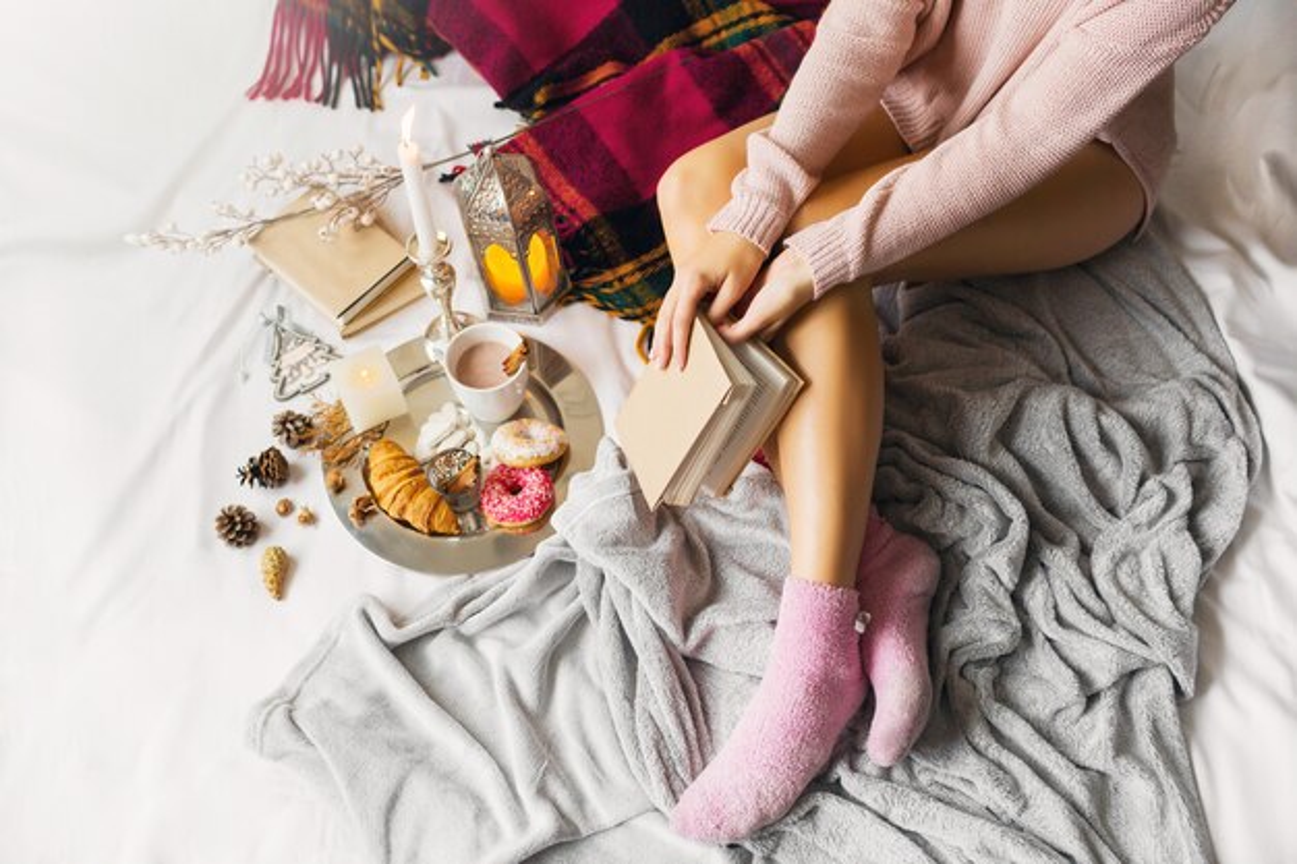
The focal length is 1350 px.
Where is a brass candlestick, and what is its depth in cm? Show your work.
Position in the image: (440, 293)
Edges: (438, 233), (444, 357)
Size in pixels = √((444 − 438)² + (357 − 233)²) = 124 px
Real size ≈ 13.8 cm
Distance = focal length × real size ÷ size in pixels = 1350 × 13.8 ÷ 124 = 150.2 cm
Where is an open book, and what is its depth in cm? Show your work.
Position in the image: (703, 417)
Edges: (639, 479), (771, 351)
Size in pixels = √((771 − 639)² + (479 − 351)²) = 184 px
Real size ≈ 18.1 cm
Distance = focal length × real size ÷ size in pixels = 1350 × 18.1 ÷ 184 = 132.8 cm
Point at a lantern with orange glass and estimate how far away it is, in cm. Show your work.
Position in the image: (512, 237)
Edges: (487, 148), (535, 322)
Size in pixels = √((535 − 487)² + (322 − 148)²) = 180 px
Real size ≈ 21.5 cm
Distance = focal length × real size ÷ size in pixels = 1350 × 21.5 ÷ 180 = 161.2 cm
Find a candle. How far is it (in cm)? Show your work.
Position in the image: (415, 185)
Edges: (411, 106), (427, 255)
Size in pixels = √((427 − 411)² + (255 − 106)²) = 150 px
Real size ≈ 15.3 cm
Distance = focal length × real size ÷ size in pixels = 1350 × 15.3 ÷ 150 = 137.7 cm
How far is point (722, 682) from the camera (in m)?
1.376
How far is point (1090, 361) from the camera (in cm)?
149.9
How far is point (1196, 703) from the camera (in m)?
1.290
